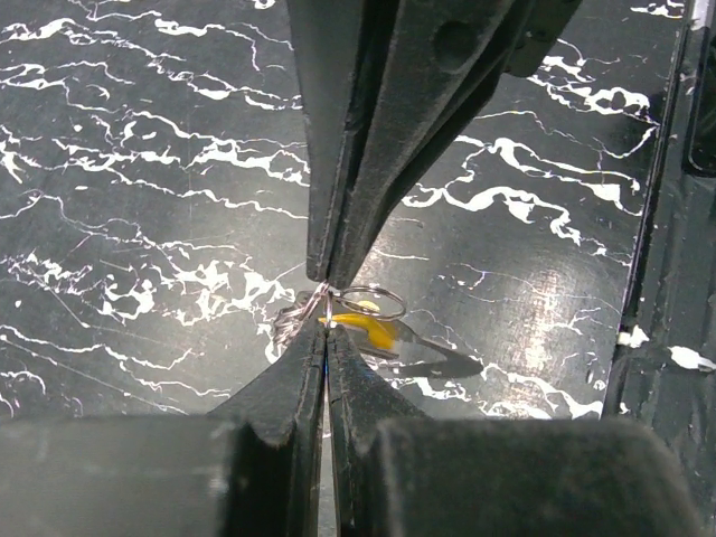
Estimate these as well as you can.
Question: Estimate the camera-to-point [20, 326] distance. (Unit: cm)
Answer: About 34.7 cm.

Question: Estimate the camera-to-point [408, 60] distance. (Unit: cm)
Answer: About 9.3 cm.

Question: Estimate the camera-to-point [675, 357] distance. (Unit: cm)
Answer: About 31.5 cm.

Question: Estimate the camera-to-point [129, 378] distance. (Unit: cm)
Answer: About 32.9 cm.

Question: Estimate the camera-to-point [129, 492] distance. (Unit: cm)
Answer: About 3.0 cm.

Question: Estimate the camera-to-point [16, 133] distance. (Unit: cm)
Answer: About 40.3 cm.

